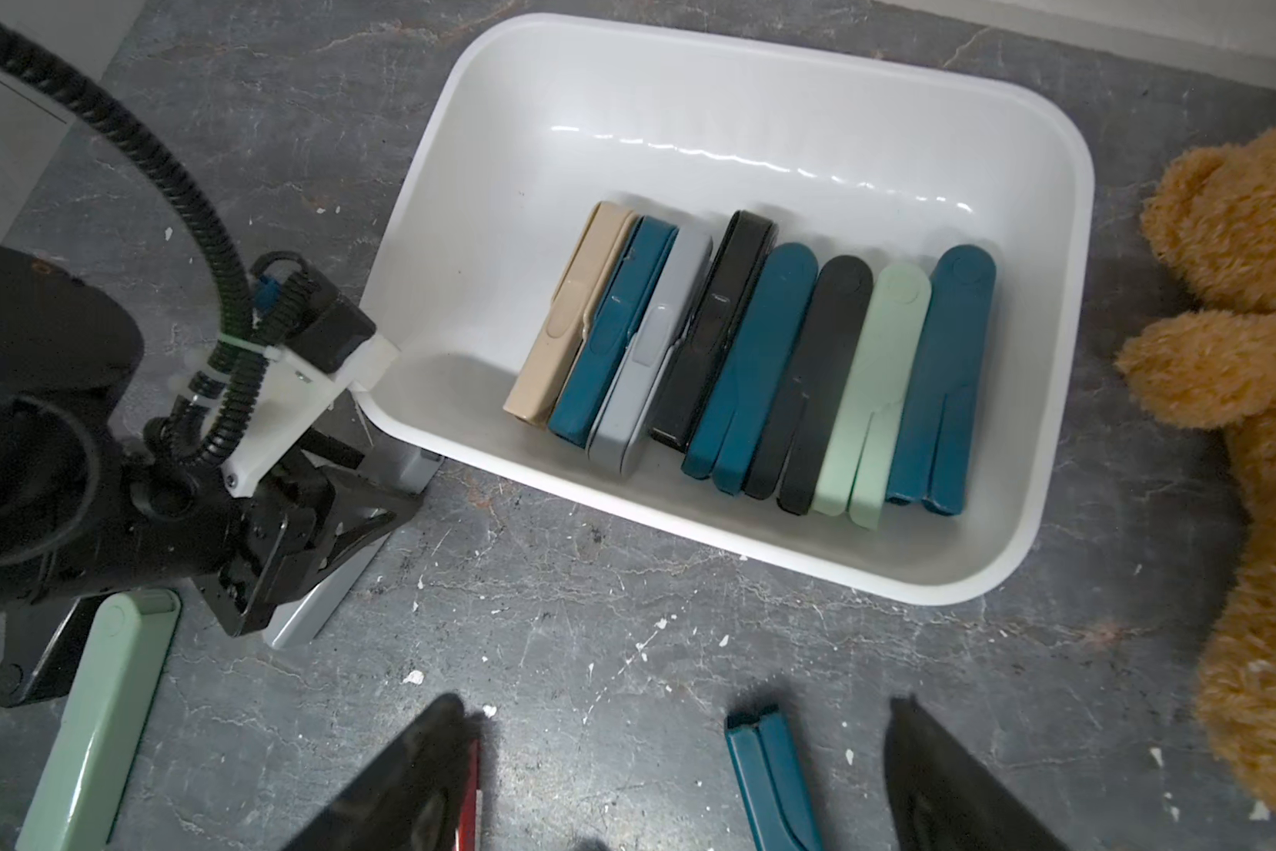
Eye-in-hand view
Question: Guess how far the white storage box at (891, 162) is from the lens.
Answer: 0.307 meters

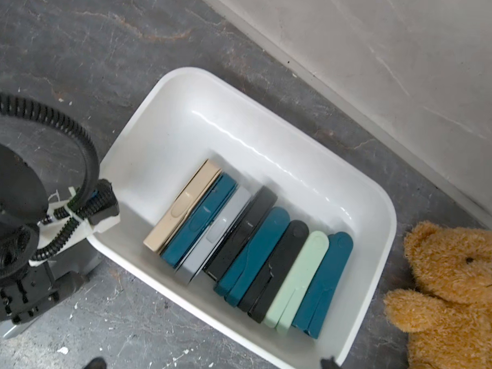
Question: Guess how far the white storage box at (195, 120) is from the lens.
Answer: 0.398 meters

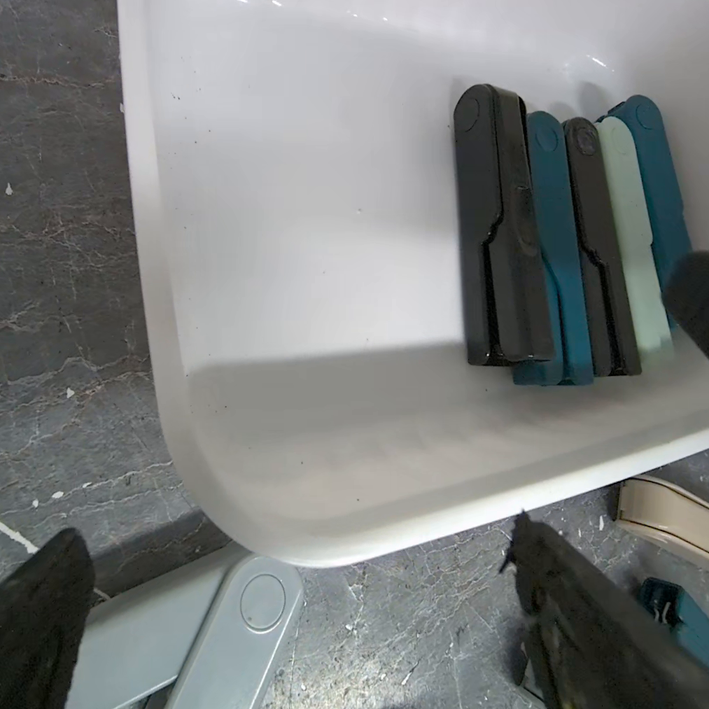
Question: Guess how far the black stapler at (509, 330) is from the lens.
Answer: 0.224 meters

